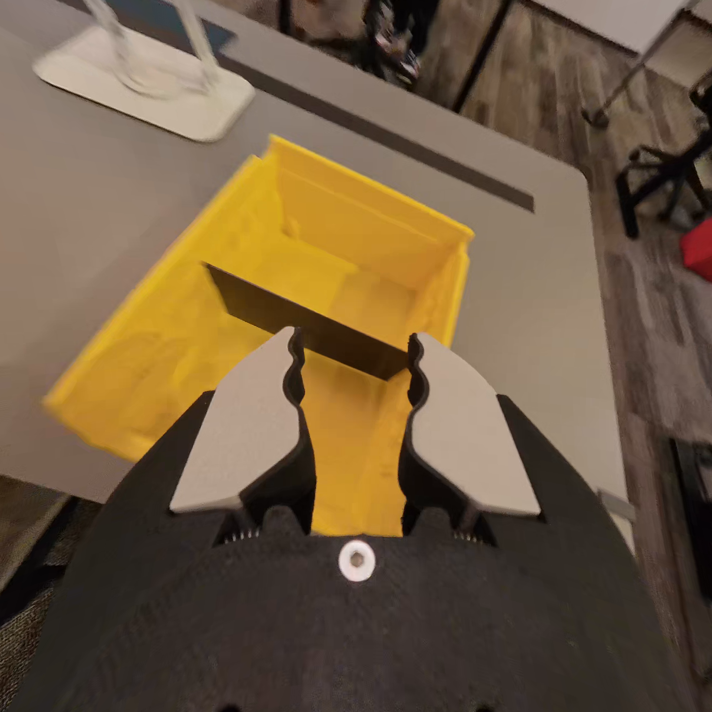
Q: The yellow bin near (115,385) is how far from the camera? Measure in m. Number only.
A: 0.199
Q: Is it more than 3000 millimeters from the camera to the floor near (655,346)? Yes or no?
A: No.
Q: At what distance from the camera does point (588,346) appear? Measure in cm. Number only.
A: 41.6
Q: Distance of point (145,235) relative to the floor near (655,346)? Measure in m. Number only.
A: 2.122
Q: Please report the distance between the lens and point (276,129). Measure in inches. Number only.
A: 17.4
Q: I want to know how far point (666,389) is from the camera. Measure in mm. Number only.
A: 1420
